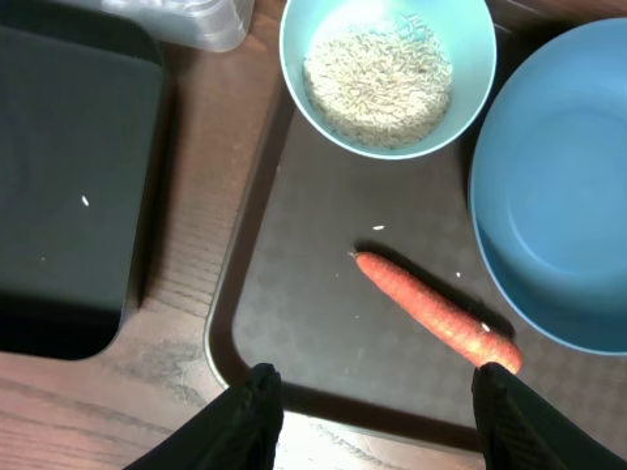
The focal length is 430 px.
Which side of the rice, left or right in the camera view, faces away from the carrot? Left
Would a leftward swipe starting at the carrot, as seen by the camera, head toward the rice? Yes
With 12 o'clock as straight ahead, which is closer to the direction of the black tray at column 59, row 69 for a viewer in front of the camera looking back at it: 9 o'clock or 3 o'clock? 3 o'clock
